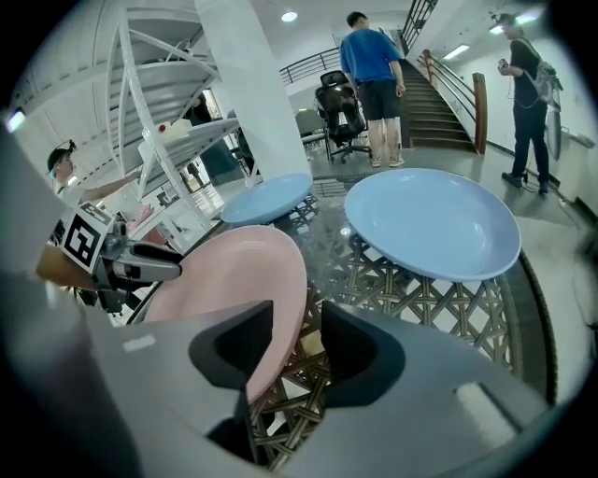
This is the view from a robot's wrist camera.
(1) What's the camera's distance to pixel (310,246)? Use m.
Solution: Approximately 0.213 metres.
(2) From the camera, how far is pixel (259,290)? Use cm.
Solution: 14.2 centimetres or so.
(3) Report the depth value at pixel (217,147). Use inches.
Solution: 43.1 inches, roughly.
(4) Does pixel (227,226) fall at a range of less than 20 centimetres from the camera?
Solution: Nope
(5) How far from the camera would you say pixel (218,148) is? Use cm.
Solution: 110.8 centimetres or so.
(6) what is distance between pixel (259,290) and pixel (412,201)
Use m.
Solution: About 0.269 metres, straight-line.
